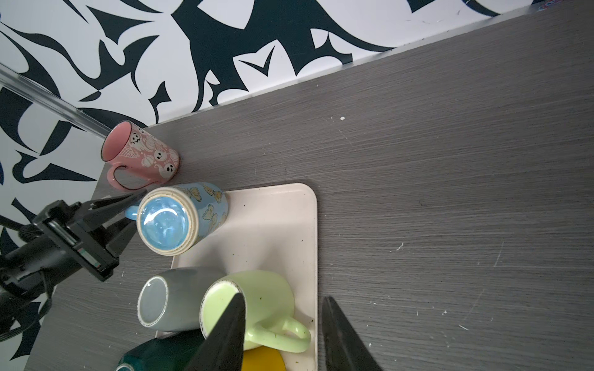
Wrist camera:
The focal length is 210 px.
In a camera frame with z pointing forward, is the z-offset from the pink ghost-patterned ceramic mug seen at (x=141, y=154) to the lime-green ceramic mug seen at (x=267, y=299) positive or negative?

negative

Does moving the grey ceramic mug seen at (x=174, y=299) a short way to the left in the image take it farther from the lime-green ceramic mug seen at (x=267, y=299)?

yes

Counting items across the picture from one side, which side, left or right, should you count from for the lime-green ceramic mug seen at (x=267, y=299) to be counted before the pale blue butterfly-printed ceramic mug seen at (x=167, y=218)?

right

